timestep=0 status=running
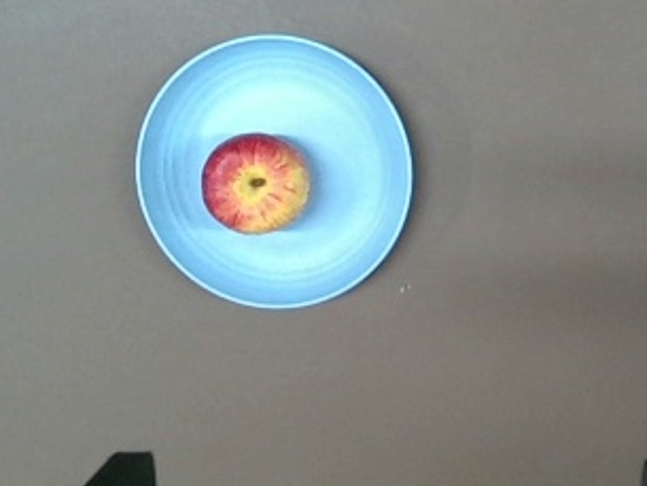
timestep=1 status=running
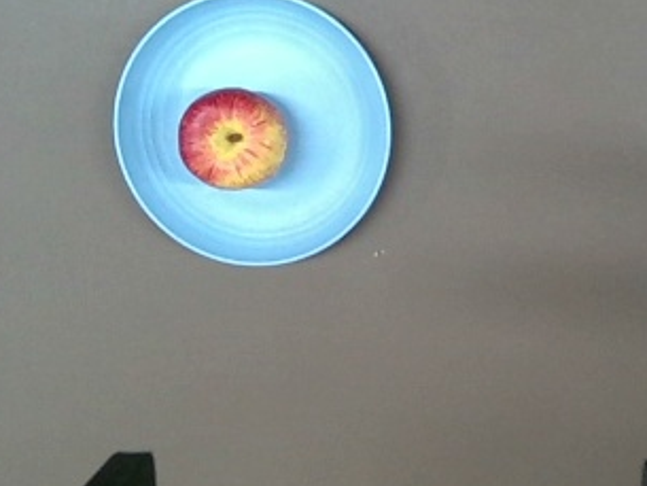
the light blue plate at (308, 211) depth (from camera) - 62cm.
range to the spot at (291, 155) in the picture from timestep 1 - 62cm.
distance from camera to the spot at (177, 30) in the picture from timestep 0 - 62cm.
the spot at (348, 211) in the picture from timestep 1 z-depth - 61cm.
